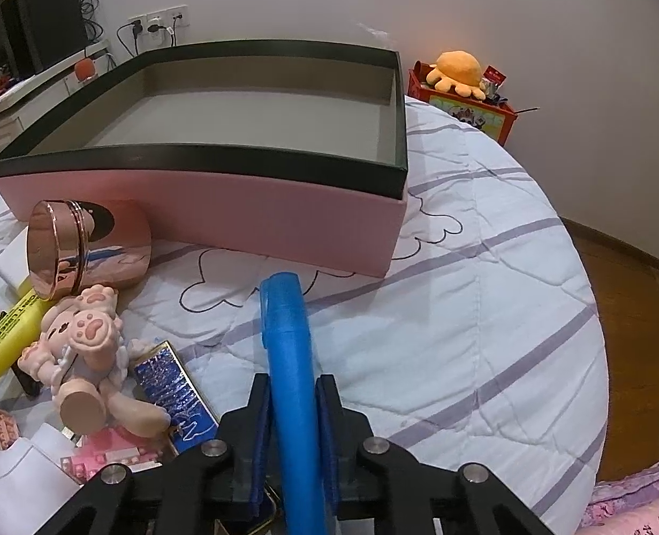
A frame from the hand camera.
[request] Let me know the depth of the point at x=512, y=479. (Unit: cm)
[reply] 9.7 cm
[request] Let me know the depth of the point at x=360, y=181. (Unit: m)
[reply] 0.123 m
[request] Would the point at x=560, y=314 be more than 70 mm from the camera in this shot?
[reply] yes
